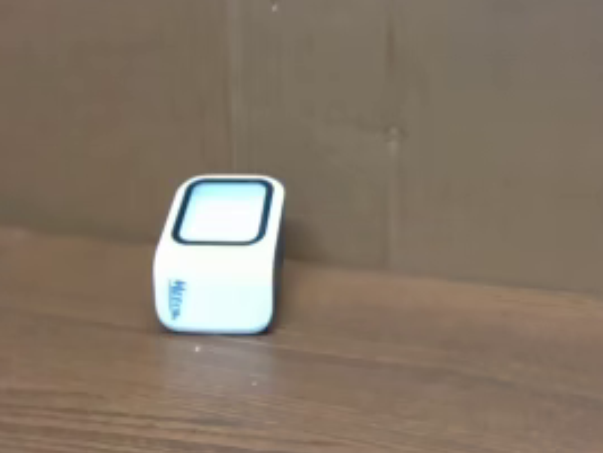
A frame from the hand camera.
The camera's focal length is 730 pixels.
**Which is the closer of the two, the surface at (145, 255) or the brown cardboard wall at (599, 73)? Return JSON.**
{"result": "brown cardboard wall at (599, 73)"}

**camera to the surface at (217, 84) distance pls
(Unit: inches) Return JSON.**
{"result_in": 26.1}

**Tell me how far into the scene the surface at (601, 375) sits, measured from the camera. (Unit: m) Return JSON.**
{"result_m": 0.482}

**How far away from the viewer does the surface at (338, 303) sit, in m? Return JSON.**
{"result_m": 0.594}

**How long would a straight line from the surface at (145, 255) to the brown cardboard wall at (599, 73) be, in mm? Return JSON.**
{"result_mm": 424}

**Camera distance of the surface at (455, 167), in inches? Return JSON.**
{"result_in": 23.9}

